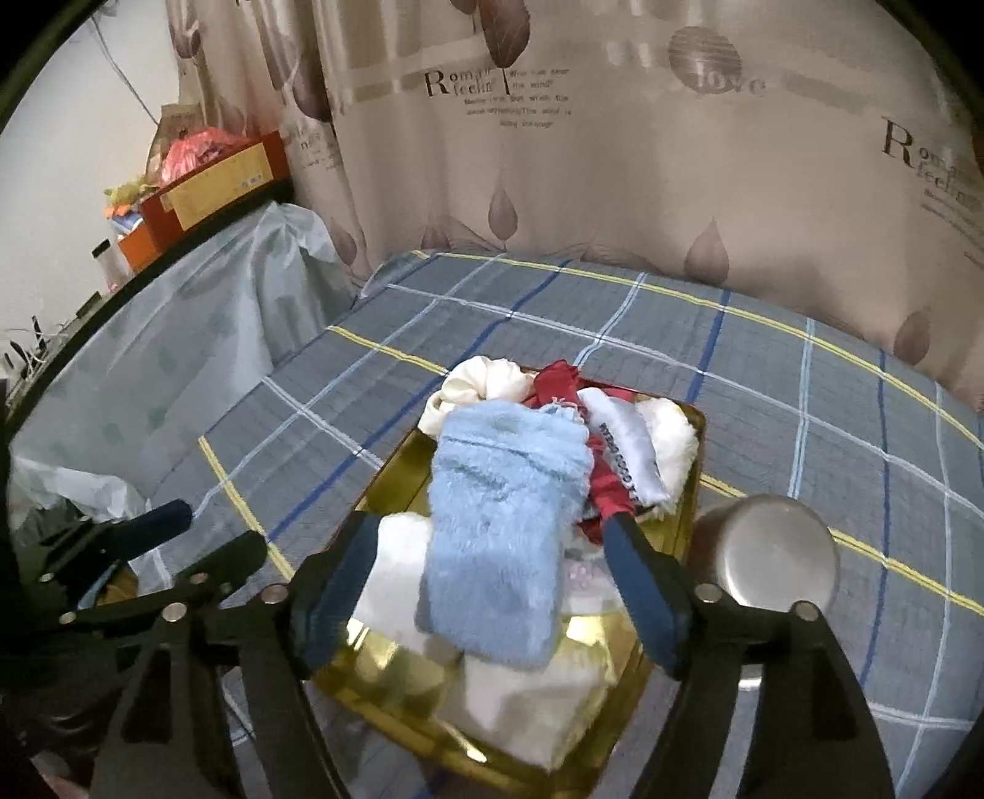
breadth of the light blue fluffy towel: 5.8 cm
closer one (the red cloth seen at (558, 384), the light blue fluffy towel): the light blue fluffy towel
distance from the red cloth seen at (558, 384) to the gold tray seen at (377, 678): 20.6 cm
